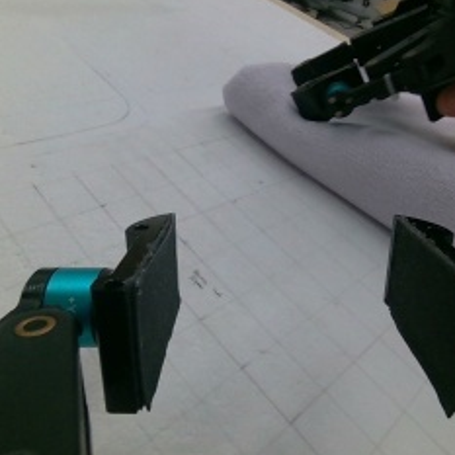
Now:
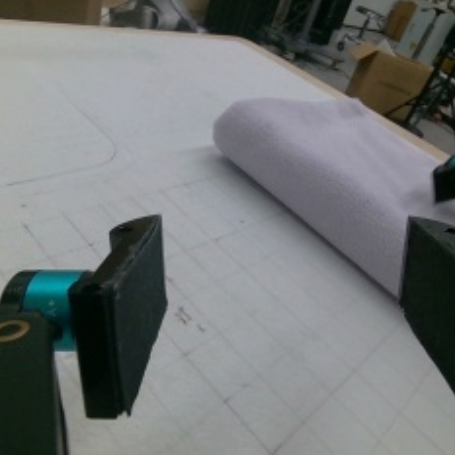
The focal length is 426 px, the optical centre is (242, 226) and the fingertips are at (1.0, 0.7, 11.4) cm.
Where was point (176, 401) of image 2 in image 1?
[191, 367]
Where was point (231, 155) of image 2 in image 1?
[243, 120]
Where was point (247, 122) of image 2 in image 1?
[256, 88]
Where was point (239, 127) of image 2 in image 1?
[248, 94]
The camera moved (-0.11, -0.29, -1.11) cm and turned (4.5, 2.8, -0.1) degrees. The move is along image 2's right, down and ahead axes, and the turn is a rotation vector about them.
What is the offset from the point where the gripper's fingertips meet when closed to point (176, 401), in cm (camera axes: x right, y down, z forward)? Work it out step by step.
In image 1: (191, 367)
Lens distortion: small
Corrected for the turn = (191, 367) rotated by (-4.5, -2.8, 0.1) degrees = (168, 406)
Parallax in x = 168 - 176 = -8 px, too small to triangulate
Depth by eye: about 15.1 cm
Right of the camera = (x - centre x) * depth / focal length = (176 - 242) * 15.1 / 426 = -2.3 cm
Down from the camera = (y - centre y) * depth / focal length = (401 - 226) * 15.1 / 426 = 6.2 cm
Offset = (right, down, depth) - fingertips = (-2.3, 6.2, 15.1) - (1.0, 0.7, 11.4) = (-3.3, 5.5, 3.7) cm
Between the fingers? no
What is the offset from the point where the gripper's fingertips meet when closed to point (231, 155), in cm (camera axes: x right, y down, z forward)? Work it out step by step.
In image 1: (243, 120)
Lens distortion: small
Corrected for the turn = (243, 120) rotated by (-4.5, -2.8, 0.1) degrees = (222, 155)
Parallax in x = 222 - 231 = -9 px, too small to triangulate
Depth by eye: about 28.2 cm
Right of the camera = (x - centre x) * depth / focal length = (231 - 242) * 28.2 / 426 = -0.7 cm
Down from the camera = (y - centre y) * depth / focal length = (155 - 226) * 28.2 / 426 = -4.7 cm
Offset = (right, down, depth) - fingertips = (-0.7, -4.7, 28.2) - (1.0, 0.7, 11.4) = (-1.7, -5.4, 16.8) cm
Between the fingers? no
